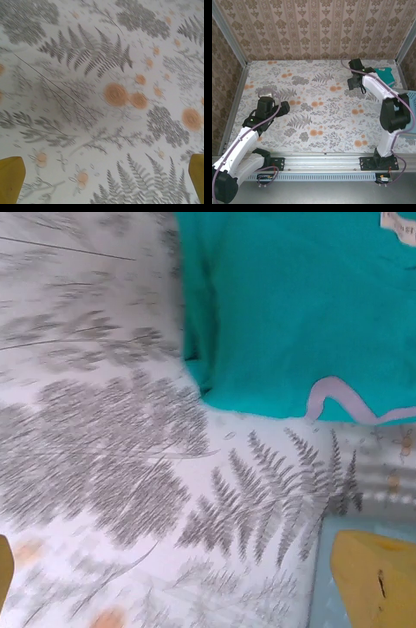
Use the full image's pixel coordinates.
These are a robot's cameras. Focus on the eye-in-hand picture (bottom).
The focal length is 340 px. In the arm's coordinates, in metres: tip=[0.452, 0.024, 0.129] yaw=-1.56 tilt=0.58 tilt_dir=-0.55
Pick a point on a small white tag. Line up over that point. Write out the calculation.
Small white tag: at (403, 227)
Spot straight below the gripper: (106, 487)
Error right in the image ≈ 0.190 m
Error up in the image ≈ 0.168 m
Image right, in the arm's axes = (cos(yaw), sin(yaw)) = (cos(-1.56), sin(-1.56)) = (0.011, -1.000)
Image up, in the arm's axes = (-sin(yaw), cos(yaw)) = (1.000, 0.011)
Move = error right × image right + error up × image up = 0.190 × (0.011, -1.000) + 0.168 × (1.000, 0.011) = (0.170, -0.188) m
Goal = tip + move = (0.452, 0.024) + (0.170, -0.188) = (0.622, -0.164) m
Length of the move = √(0.170² + (-0.188)²) = 0.253 m
Lined up before the move (within 0.02 m)? 0.253 ≥ 0.02, so no
